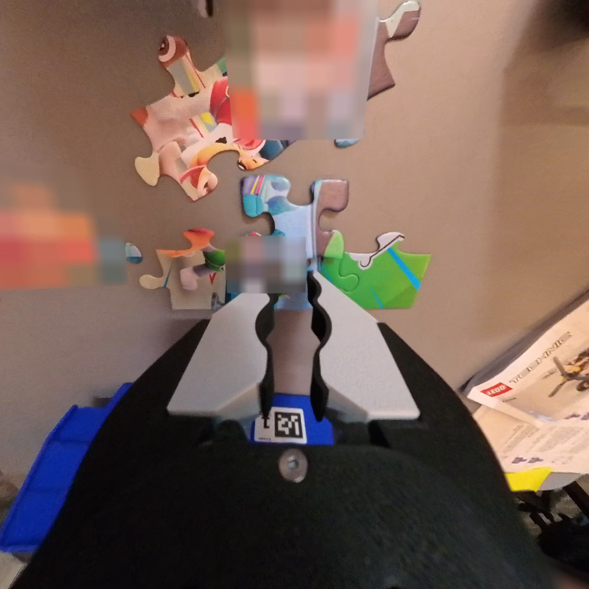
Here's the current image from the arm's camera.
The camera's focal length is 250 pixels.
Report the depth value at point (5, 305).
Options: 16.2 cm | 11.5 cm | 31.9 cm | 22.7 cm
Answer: 16.2 cm
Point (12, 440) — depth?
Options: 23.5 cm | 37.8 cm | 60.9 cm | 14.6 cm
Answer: 23.5 cm
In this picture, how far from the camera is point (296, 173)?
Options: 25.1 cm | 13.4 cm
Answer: 13.4 cm
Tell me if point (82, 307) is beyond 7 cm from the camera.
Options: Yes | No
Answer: Yes
